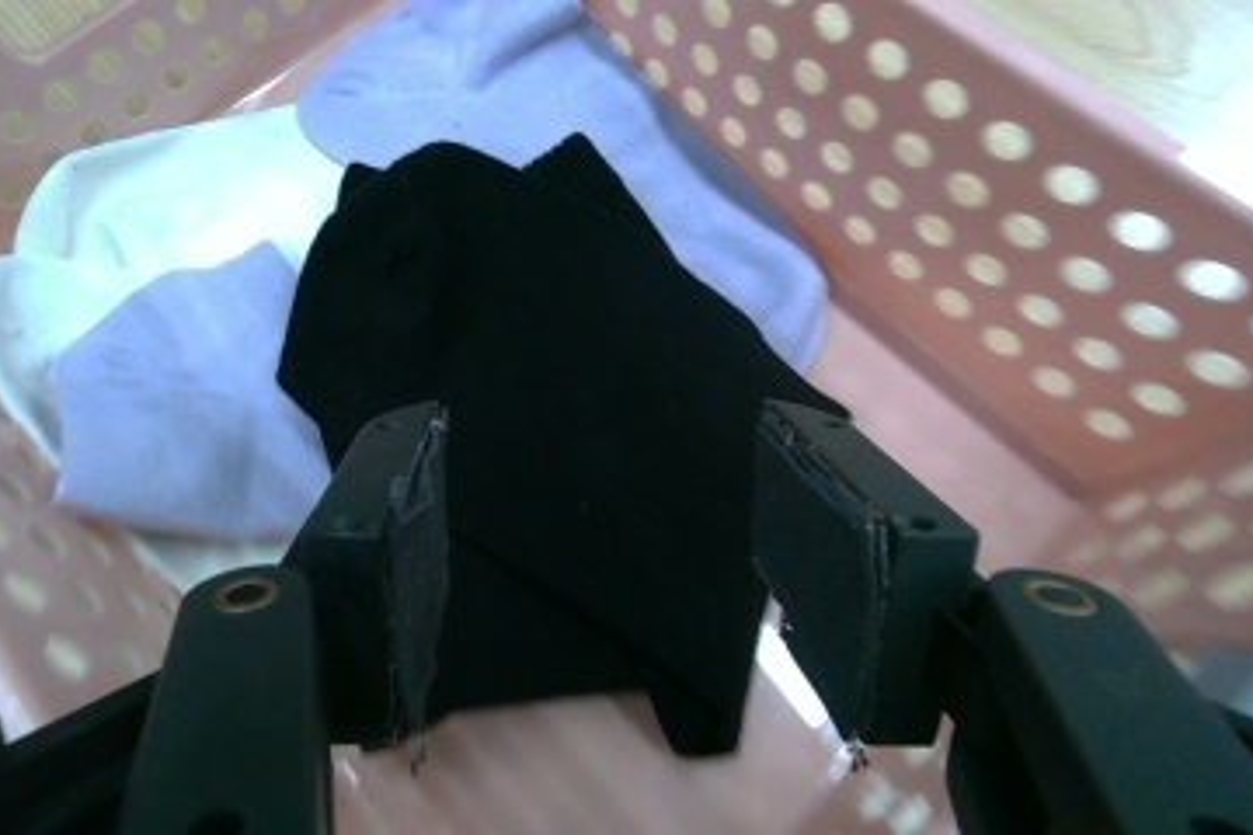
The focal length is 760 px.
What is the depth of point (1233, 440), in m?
0.15
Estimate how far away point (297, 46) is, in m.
0.25
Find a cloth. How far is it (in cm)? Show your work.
Location: (502, 300)
Edges: (452, 710), (624, 188)
Apparent span = √((624 − 452)² + (710 − 188)²) = 550 px
Actual span ≈ 14.7 cm
Depth = focal length × actual span ÷ apparent span = 760 × 14.7 ÷ 550 = 20.3 cm
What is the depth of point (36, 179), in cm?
22.3
